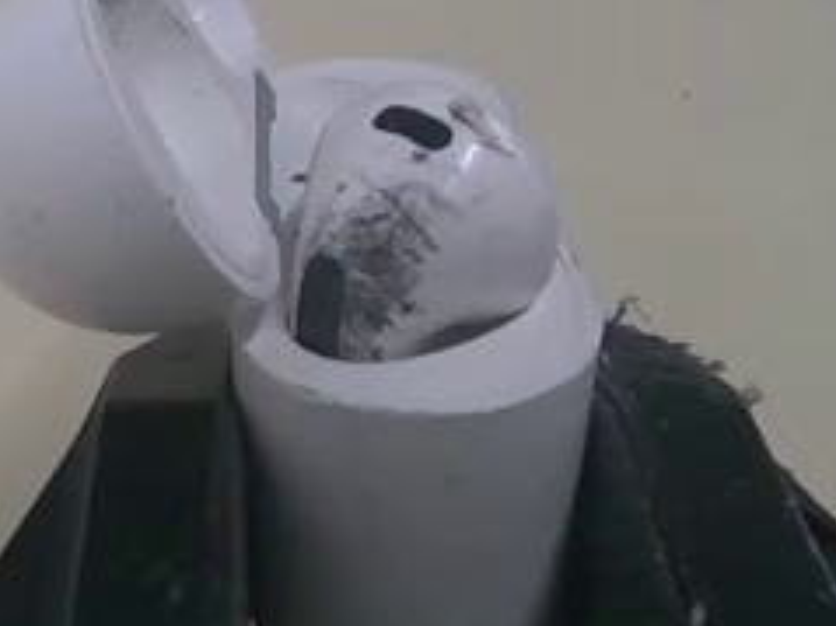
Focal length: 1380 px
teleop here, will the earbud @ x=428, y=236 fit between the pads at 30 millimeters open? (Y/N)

Y.

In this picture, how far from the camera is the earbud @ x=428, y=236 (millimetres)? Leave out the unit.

71

